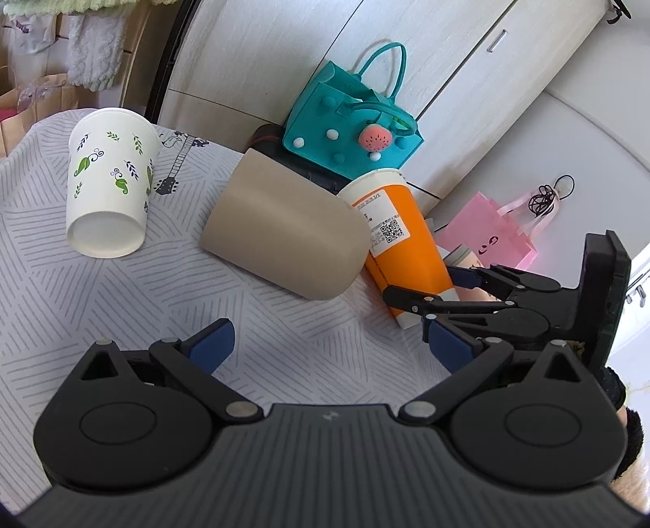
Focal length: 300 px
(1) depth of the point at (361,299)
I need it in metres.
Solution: Roughly 0.265 metres.
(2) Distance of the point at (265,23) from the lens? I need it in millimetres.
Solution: Roughly 560 millimetres.
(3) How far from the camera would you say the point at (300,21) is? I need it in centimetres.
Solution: Roughly 57.1 centimetres.
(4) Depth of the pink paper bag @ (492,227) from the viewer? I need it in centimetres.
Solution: Roughly 83.2 centimetres.
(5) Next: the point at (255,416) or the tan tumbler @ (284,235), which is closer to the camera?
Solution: The point at (255,416).
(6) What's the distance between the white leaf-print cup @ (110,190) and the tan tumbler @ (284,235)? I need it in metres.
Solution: Roughly 0.106 metres.
